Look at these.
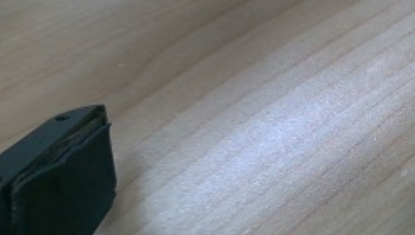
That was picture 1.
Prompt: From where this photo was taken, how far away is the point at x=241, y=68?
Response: 4.8 inches

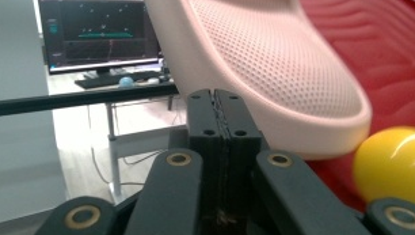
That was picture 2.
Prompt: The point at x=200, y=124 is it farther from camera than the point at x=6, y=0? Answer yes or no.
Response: no

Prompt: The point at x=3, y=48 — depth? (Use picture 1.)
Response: 5.2 inches

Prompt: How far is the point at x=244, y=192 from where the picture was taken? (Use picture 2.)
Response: 3.5 inches

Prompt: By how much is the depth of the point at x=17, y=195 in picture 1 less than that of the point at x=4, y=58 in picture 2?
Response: 46.9 inches

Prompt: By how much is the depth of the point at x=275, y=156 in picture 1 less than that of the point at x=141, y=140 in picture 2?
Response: 65.9 inches

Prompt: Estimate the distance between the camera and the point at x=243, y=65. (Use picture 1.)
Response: 4.8 inches

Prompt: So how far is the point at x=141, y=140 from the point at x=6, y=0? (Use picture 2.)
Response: 38.2 inches

